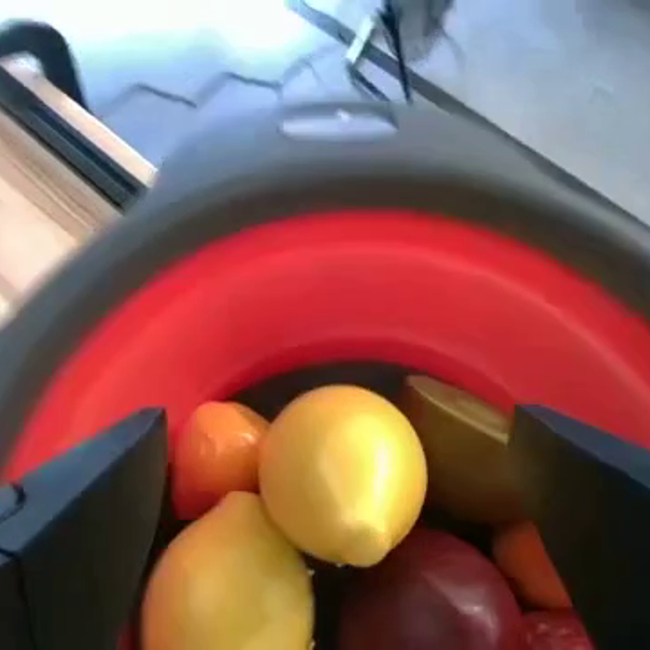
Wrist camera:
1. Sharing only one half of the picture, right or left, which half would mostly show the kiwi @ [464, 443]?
right
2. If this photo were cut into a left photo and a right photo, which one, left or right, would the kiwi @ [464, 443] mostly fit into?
right
